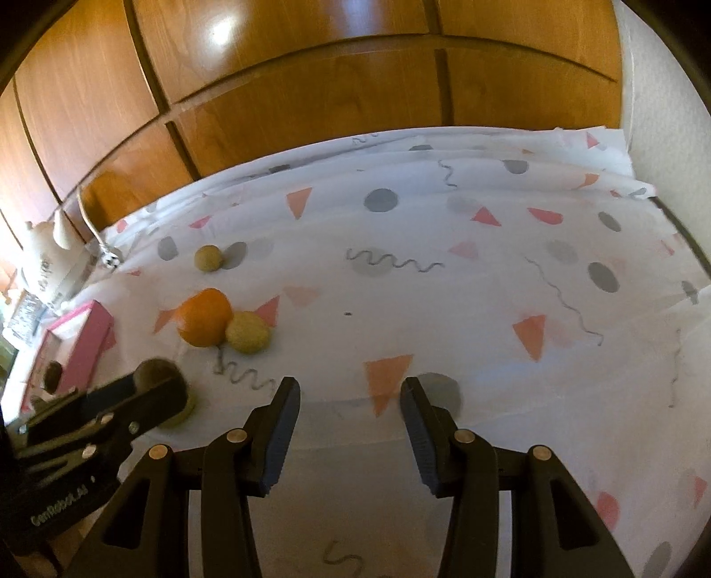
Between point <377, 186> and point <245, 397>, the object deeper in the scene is point <377, 186>.
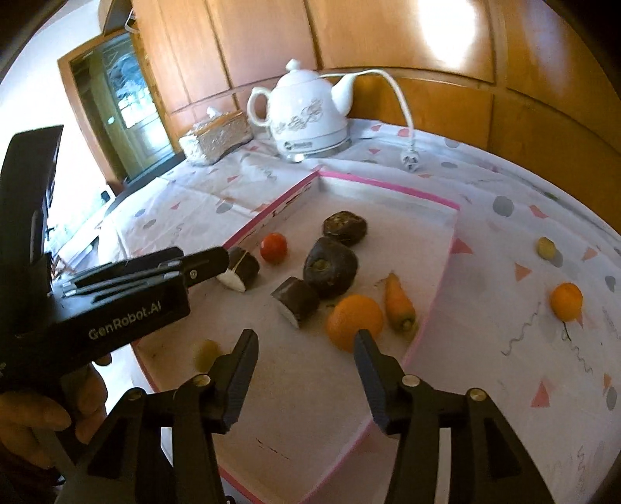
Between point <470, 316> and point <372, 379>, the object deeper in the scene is point <470, 316>.
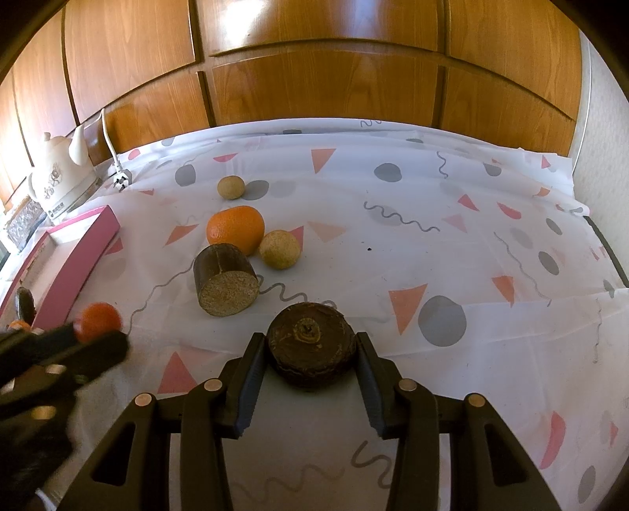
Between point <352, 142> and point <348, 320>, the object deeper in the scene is point <352, 142>.
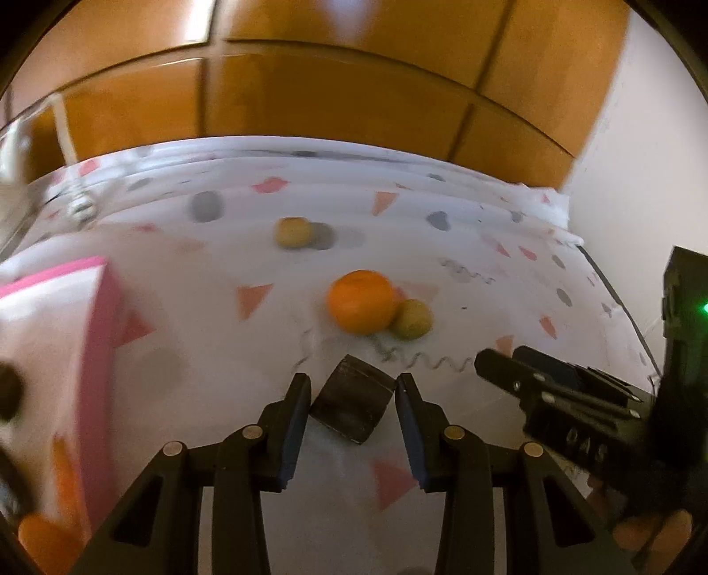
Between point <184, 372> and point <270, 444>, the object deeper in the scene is point <184, 372>.
